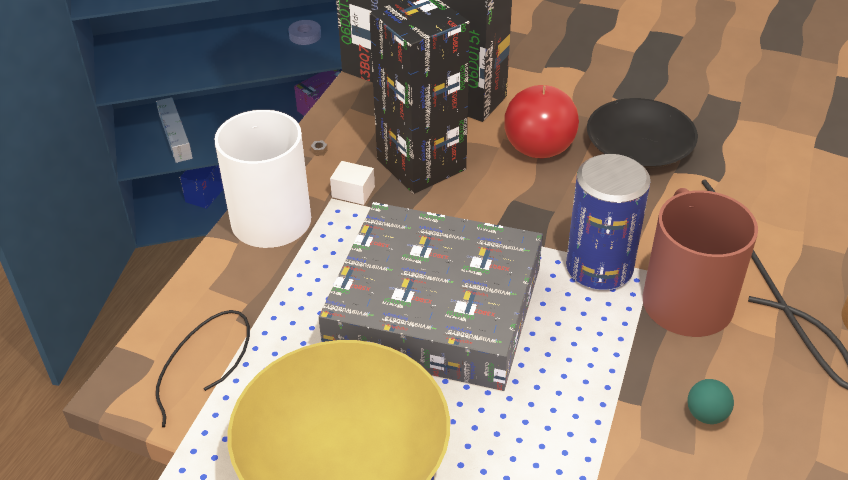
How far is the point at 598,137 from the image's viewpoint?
1141 mm

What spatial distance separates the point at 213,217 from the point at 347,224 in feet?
4.646

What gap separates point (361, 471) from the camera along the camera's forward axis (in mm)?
840

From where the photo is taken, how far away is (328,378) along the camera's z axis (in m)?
0.887

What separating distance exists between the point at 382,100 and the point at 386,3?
15.0cm

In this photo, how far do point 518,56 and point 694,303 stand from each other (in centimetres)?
47.7

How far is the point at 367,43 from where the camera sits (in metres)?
1.202

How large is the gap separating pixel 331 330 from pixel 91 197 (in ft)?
4.404

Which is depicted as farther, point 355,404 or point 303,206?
point 303,206

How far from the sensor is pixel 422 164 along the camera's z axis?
1071mm

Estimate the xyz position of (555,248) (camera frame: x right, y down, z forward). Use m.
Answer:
(0.132, 0.009, 1.030)

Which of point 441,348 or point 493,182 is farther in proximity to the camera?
point 493,182

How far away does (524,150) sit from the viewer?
1106mm

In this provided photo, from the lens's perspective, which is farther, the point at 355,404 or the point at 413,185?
the point at 413,185

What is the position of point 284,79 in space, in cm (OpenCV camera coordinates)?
(-33.4, -38.4, 245.0)

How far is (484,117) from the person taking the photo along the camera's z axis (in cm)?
117.9

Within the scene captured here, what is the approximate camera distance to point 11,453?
6.392ft
